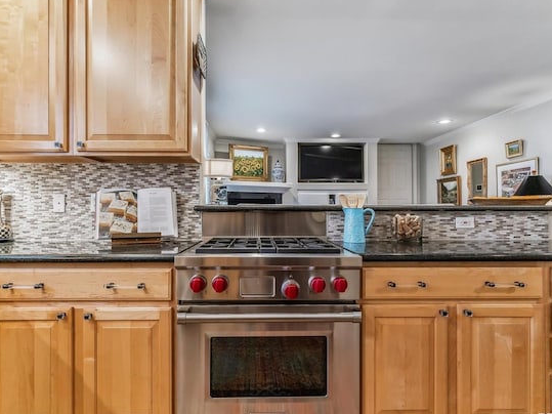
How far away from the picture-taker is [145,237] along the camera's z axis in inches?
68.3

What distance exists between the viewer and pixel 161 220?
184cm

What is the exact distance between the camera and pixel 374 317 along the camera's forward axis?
1.34m

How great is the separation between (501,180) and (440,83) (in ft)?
6.56

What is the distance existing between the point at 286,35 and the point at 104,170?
1618mm

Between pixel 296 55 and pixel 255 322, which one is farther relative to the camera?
pixel 296 55

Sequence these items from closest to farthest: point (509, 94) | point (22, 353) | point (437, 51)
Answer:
point (22, 353) → point (437, 51) → point (509, 94)

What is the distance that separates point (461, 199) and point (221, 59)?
15.3 feet

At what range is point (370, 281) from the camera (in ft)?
4.42

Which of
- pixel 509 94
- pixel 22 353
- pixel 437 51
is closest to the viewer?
pixel 22 353

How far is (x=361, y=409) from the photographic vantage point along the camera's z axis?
1.34 meters

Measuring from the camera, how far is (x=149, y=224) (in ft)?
6.00

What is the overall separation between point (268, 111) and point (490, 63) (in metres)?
2.55

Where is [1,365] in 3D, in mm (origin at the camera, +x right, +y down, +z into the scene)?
(-1125, 649, 1298)

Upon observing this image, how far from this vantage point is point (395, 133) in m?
5.80

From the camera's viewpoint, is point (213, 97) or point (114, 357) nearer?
point (114, 357)

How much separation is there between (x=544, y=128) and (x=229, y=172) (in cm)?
378

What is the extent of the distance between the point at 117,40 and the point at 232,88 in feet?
6.90

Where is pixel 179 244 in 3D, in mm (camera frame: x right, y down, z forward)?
(-525, 204, 1726)

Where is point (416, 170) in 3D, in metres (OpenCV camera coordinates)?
(2.91, -0.75, 6.57)

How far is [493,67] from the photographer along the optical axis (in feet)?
9.85

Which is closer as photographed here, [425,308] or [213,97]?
[425,308]

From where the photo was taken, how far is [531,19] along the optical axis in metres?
2.21
